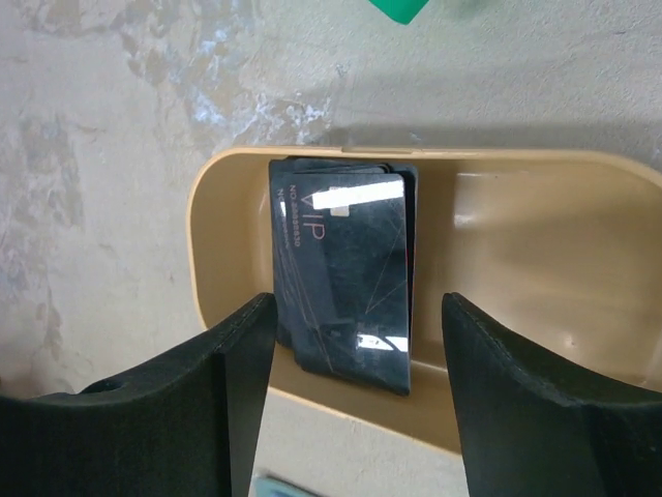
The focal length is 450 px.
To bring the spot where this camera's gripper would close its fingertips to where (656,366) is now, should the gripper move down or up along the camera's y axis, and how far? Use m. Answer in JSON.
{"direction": "down", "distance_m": 0.021}

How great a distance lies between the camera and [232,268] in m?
0.21

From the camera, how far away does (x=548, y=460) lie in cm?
6.3

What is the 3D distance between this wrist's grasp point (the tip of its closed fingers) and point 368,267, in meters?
0.02

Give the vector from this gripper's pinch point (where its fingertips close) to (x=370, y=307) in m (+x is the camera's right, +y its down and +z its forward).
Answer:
(0.006, 0.005, 0.022)

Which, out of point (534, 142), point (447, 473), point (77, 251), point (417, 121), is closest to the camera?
point (534, 142)

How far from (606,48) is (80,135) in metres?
0.31

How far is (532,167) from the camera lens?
0.15 m

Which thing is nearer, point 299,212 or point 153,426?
point 153,426

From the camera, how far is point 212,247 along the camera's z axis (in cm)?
20.7

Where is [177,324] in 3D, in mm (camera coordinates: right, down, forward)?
(-99, 49, 297)

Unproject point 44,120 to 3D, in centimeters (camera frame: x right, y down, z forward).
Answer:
(-20.3, -9.1, 33.3)

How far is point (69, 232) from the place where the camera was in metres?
0.35

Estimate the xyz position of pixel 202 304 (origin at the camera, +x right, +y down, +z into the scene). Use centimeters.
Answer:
(-5.8, 2.6, 20.8)

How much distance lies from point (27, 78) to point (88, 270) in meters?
0.14

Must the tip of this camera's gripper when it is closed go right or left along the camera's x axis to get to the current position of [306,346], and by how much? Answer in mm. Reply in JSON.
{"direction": "left", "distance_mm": 20}

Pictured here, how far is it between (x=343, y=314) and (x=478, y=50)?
109 mm

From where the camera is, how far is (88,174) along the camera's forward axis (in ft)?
1.04

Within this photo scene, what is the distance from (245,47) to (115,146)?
0.412ft

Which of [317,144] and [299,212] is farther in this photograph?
[317,144]

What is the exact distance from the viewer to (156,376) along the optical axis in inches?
3.24

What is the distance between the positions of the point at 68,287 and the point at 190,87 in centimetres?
22.1

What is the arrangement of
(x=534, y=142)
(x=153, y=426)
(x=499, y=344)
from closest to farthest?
(x=153, y=426) → (x=499, y=344) → (x=534, y=142)

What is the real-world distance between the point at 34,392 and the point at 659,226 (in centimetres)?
54.3

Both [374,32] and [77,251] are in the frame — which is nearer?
[374,32]

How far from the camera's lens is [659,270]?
0.13 metres

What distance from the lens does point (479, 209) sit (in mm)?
163
